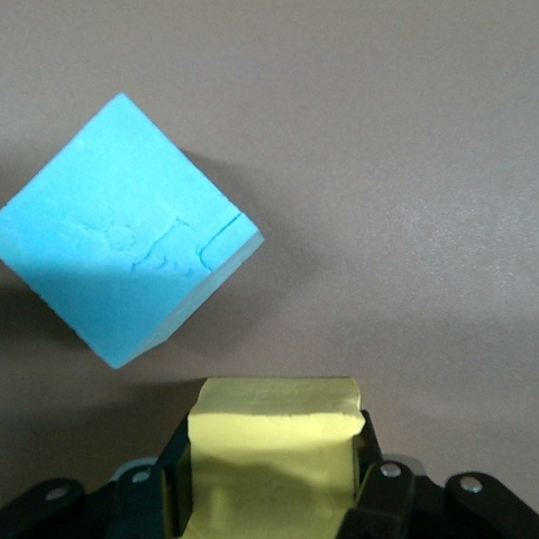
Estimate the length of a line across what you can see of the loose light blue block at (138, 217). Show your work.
Real size ≈ 6.1 cm
Opposite edges: (49, 307), (192, 164)
Size in pixels = √((192 − 49)² + (307 − 164)²) = 202 px
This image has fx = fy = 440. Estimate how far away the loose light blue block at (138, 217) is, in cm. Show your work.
Distance from the camera = focal length × real size ÷ size in pixels = 440 × 6.1 ÷ 202 = 13.3 cm
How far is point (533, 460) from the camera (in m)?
0.200
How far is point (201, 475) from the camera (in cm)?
13.1
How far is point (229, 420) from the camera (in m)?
0.129
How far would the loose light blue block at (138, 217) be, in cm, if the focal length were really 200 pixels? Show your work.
Distance from the camera = focal length × real size ÷ size in pixels = 200 × 6.1 ÷ 202 = 6.0 cm
